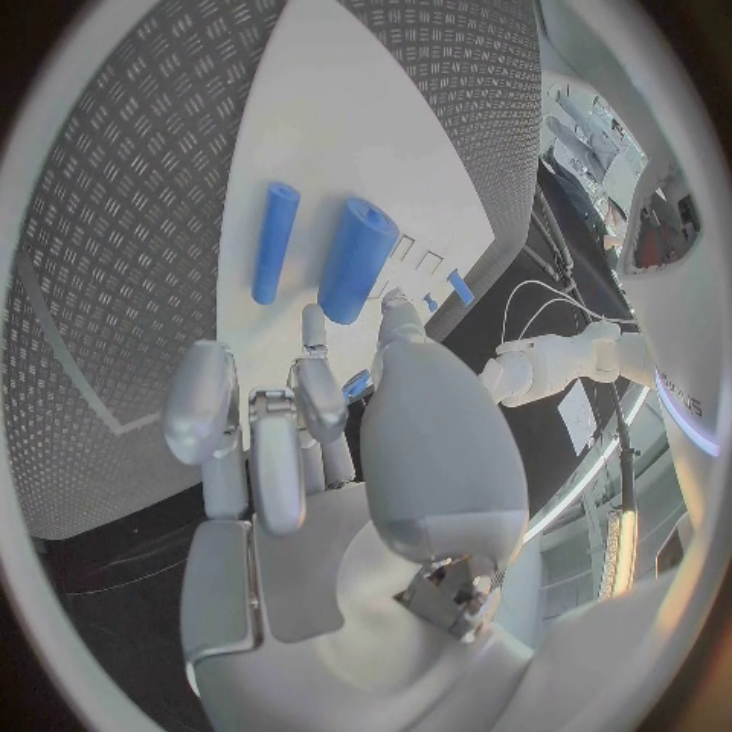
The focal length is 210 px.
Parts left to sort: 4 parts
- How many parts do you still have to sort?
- 4 parts
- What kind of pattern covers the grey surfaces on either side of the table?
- Groups of short light dashes
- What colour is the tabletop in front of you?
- White
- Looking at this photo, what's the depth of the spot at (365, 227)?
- The camera is 3.7 inches from the spot at (365, 227).
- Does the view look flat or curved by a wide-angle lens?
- Curved, like a fisheye view
